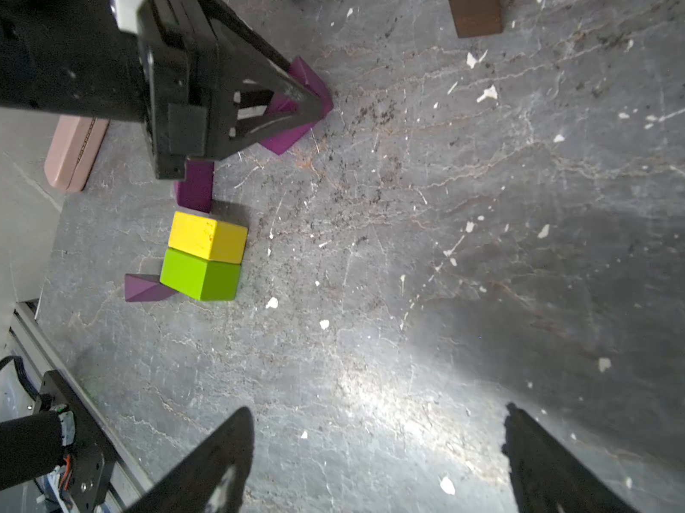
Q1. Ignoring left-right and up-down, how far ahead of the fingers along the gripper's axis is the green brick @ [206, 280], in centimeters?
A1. 12.6 centimeters.

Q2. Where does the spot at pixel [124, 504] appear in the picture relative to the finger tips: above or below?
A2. Below.

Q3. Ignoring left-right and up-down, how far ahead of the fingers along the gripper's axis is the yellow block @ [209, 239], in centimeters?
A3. 13.9 centimeters.

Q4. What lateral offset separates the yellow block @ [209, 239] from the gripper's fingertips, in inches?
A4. 5.3 inches left.

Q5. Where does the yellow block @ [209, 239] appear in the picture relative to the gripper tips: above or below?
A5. Above.

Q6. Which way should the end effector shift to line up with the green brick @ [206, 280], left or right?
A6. Left.

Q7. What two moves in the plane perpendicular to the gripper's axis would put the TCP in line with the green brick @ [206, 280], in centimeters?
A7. 13.8 centimeters left, then 2.6 centimeters down.

